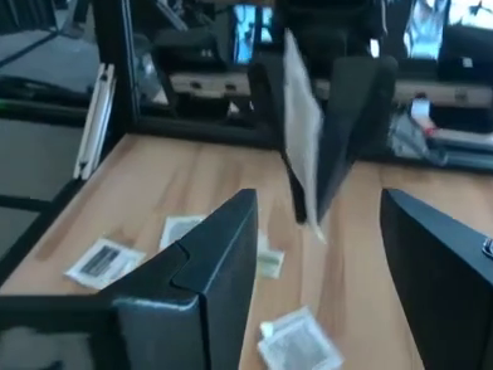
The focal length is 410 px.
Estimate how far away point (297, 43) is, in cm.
20.7
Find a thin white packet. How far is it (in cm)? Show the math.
Location: (301, 135)
Edge pixels: (285, 136), (318, 135)
Size in pixels = √((318 - 285)² + (136 - 135)²) = 33 px
Actual size ≈ 1.3 cm
Depth = focal length · actual size / size in pixels = 410 · 1.3 / 33 = 16.2 cm
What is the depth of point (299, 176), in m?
0.164
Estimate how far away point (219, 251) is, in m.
0.071
